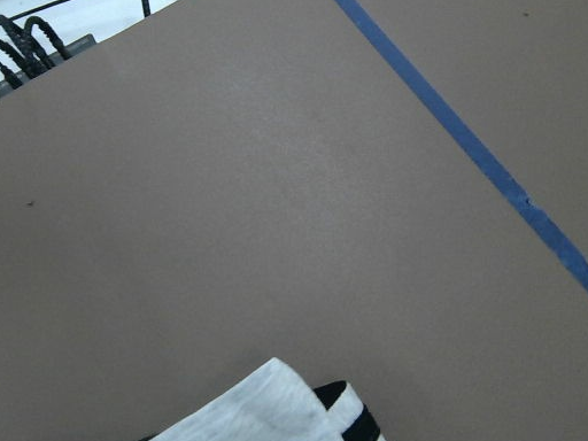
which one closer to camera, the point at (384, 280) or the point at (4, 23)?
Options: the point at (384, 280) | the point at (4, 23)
the point at (384, 280)
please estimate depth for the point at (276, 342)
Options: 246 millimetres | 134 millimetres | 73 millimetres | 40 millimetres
246 millimetres
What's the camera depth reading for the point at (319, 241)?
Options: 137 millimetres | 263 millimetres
263 millimetres
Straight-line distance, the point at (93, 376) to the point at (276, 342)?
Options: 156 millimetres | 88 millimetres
88 millimetres
